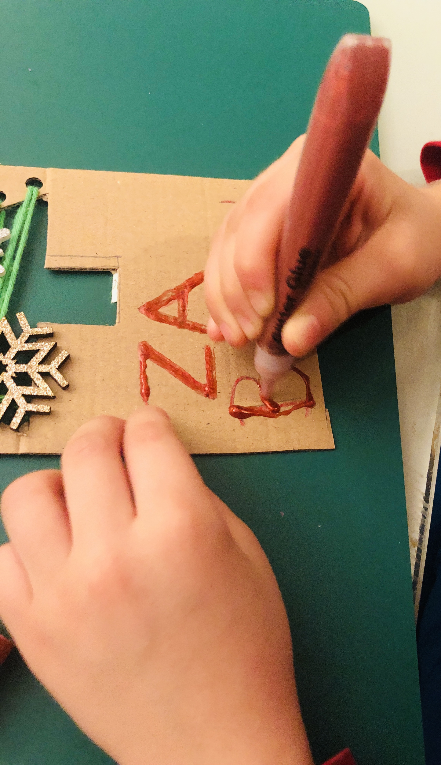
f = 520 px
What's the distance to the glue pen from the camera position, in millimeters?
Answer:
about 166 millimetres
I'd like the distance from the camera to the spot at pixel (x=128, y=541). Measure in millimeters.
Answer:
about 189 millimetres
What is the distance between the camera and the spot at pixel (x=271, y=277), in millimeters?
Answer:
about 226 millimetres
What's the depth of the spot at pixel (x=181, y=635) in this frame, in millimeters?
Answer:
about 183 millimetres
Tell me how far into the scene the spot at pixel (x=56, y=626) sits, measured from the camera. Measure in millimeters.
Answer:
about 192 millimetres
